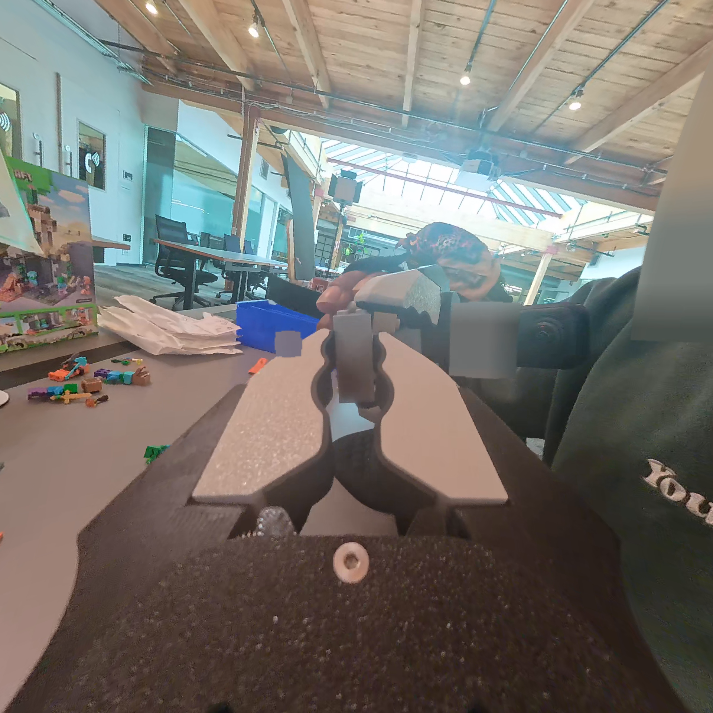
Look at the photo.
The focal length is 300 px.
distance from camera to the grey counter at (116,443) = 0.319 meters
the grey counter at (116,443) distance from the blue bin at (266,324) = 0.421 meters
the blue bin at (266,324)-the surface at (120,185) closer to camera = the blue bin at (266,324)
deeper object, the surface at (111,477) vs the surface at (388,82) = the surface at (388,82)
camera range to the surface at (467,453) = 0.073 meters
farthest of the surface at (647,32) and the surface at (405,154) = the surface at (405,154)
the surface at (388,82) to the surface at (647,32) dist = 2.693 meters
